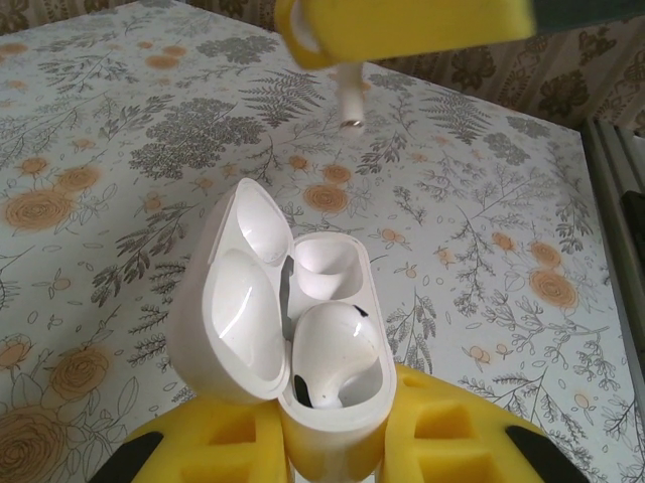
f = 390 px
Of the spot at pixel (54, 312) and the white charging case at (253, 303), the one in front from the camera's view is the white charging case at (253, 303).
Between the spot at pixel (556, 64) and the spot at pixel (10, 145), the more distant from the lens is the spot at pixel (556, 64).
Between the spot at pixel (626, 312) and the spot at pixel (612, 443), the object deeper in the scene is the spot at pixel (626, 312).
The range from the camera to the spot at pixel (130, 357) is 8.6 in.
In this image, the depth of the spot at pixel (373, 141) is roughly 17.1 in.
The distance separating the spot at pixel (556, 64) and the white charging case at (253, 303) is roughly 26.0 in.
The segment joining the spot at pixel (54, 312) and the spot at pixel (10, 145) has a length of 7.5 in.
